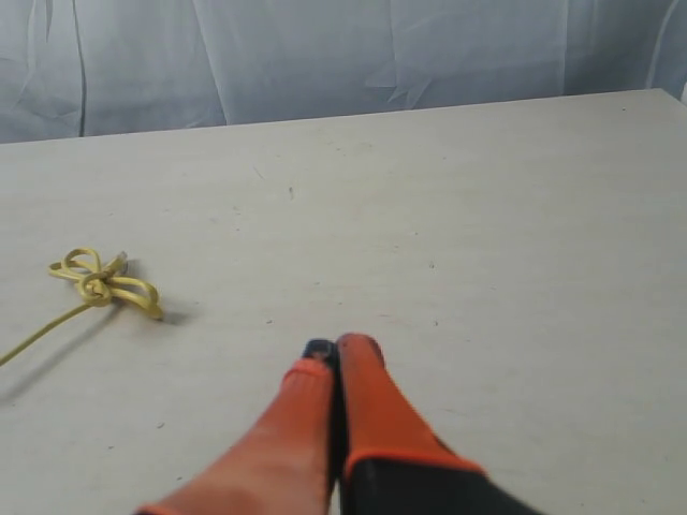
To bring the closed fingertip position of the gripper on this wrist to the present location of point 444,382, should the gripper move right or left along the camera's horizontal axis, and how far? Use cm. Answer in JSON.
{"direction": "right", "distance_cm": 6.3}

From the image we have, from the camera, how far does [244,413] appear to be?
317mm

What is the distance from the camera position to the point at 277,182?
0.55m

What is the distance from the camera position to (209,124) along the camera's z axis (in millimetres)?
772

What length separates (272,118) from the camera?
76.4 centimetres

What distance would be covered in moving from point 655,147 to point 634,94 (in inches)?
5.58

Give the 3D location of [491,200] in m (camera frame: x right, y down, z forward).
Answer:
(0.136, -0.032, 0.484)

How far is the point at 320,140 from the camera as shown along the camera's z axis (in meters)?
0.63

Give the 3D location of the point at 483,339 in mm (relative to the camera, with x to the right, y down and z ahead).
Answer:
(93, 69, 348)

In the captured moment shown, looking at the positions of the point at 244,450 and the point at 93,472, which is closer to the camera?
the point at 244,450

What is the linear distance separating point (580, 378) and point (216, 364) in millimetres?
227

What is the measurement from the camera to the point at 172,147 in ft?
2.11

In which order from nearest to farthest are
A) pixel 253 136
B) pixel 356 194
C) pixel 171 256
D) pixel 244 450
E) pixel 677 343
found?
pixel 244 450
pixel 677 343
pixel 171 256
pixel 356 194
pixel 253 136

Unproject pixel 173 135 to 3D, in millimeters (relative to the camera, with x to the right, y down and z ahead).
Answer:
(-214, -126, 673)

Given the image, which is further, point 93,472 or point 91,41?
point 91,41

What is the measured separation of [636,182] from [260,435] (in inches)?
19.72

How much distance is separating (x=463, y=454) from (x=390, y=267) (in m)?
0.16

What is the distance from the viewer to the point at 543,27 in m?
0.68

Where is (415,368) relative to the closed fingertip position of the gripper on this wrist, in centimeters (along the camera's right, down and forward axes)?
(4.7, 5.2, 21.3)

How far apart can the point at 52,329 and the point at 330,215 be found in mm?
240

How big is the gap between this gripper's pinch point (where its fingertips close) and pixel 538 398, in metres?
0.23

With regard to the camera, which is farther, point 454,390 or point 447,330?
point 447,330

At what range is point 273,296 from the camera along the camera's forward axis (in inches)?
15.79

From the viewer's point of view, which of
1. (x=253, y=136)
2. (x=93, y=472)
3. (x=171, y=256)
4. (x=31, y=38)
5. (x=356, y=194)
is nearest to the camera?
(x=93, y=472)

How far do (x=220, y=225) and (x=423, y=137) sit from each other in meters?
0.26

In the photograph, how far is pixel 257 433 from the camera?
76mm

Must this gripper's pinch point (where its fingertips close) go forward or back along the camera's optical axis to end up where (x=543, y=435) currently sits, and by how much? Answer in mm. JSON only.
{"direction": "forward", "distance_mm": 168}
